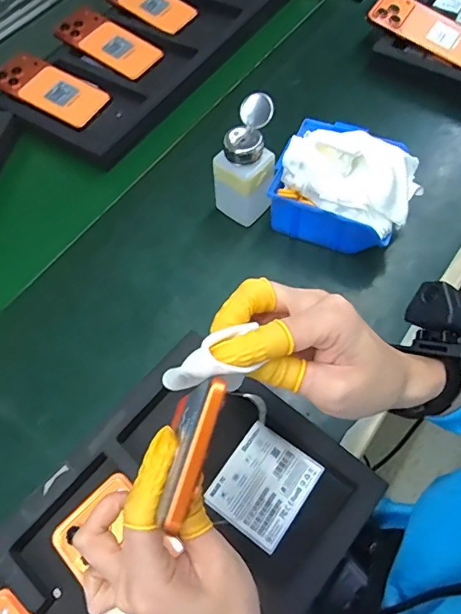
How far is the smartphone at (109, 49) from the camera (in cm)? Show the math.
Opposite edges: (64, 18), (150, 68)
Real size parallel to the image plane ~ 14.9 cm
Apparent size = sqrt((150 - 64)**2 + (68 - 18)**2) = 99 px
Focal length ~ 470 px
Distance = focal length * real size / apparent size = 470 * 14.9 / 99 = 70.7 cm
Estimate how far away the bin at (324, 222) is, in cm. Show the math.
Opposite edges: (340, 122), (340, 253)
Real size parallel to the image plane ~ 14.2 cm
Apparent size = 253 - 122 = 131 px
Distance = focal length * real size / apparent size = 470 * 14.2 / 131 = 50.9 cm
